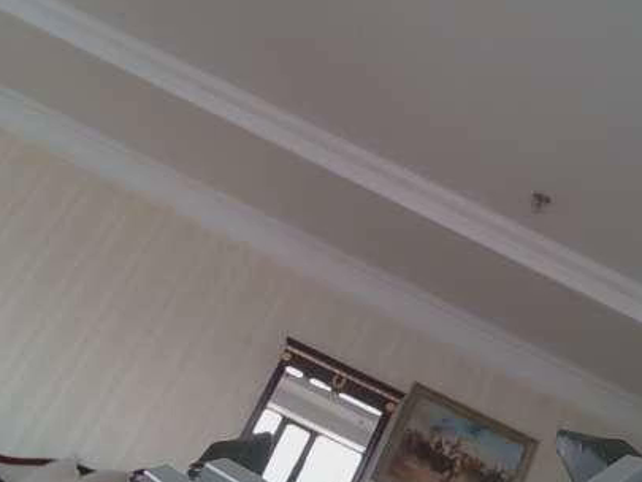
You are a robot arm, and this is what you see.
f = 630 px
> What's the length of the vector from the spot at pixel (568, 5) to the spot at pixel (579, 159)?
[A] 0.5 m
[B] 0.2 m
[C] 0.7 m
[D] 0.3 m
C
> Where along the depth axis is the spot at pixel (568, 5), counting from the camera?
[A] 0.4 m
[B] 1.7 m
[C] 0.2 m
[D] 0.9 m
B
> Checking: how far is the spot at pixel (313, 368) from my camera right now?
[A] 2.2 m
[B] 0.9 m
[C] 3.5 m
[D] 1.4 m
C
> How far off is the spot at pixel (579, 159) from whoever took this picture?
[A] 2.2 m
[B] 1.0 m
A
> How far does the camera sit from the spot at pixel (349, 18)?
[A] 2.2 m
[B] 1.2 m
A
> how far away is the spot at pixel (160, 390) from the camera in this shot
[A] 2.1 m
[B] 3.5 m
B
